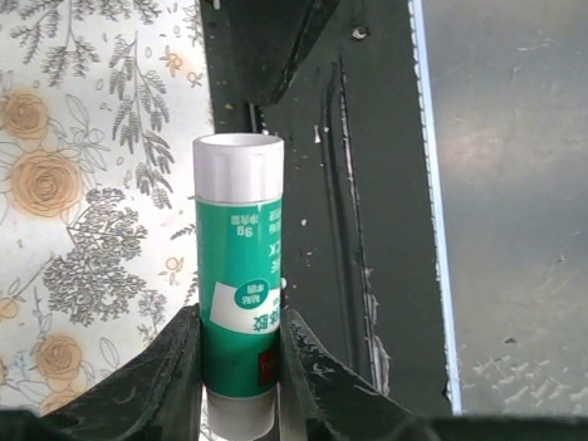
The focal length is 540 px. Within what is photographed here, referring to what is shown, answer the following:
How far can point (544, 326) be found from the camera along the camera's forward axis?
43.7 cm

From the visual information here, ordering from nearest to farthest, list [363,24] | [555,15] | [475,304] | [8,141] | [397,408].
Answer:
[397,408], [8,141], [363,24], [475,304], [555,15]

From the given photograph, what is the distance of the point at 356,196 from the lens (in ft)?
1.252

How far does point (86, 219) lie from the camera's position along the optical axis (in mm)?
323

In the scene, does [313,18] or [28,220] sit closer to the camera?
[313,18]

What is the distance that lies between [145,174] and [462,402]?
0.286 m

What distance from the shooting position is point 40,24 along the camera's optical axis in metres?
0.317

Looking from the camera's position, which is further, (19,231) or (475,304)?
(475,304)

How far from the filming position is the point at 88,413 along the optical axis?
0.073 m

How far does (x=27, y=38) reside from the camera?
0.314m

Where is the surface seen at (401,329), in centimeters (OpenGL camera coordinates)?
(7.6, -7.9, -39.2)

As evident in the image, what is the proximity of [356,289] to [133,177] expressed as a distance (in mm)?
169

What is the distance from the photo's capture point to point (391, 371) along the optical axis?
1.274 feet

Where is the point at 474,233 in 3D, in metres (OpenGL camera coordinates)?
(0.133, -0.010, -0.416)

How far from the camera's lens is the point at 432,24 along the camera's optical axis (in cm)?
40.7

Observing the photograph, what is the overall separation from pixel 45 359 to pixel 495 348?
0.323 m

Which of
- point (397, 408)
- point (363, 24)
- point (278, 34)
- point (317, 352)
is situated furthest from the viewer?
point (363, 24)

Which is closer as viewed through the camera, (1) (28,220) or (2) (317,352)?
(2) (317,352)

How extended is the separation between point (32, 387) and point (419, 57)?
1.121 feet

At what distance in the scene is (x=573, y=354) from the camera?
44.6 centimetres

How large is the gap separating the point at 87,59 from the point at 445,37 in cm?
25.3

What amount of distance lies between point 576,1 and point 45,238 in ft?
1.425

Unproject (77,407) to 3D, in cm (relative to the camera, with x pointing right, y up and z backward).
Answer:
(-3.2, -2.8, -7.6)
